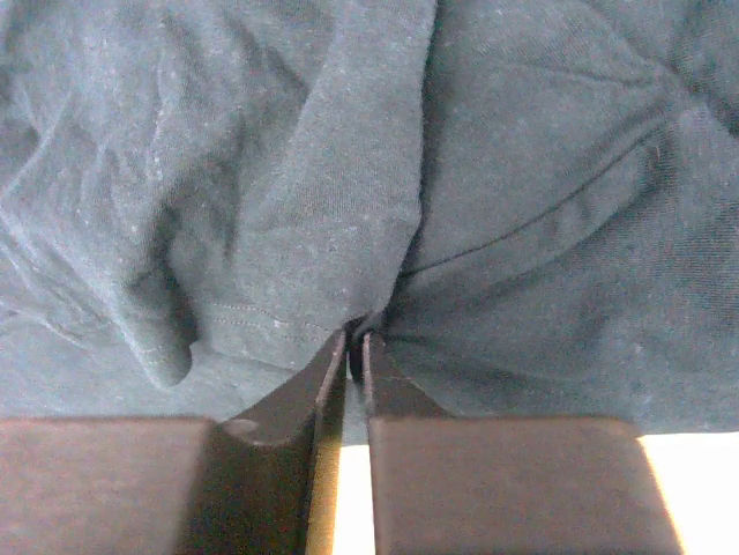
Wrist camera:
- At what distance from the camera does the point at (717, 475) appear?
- 5.3 in
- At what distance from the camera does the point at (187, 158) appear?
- 5.1 in
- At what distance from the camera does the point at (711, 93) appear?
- 3.6 in
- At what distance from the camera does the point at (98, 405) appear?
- 9.2 in
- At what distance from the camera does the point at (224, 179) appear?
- 5.4 in
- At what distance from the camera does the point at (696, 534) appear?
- 5.6 in
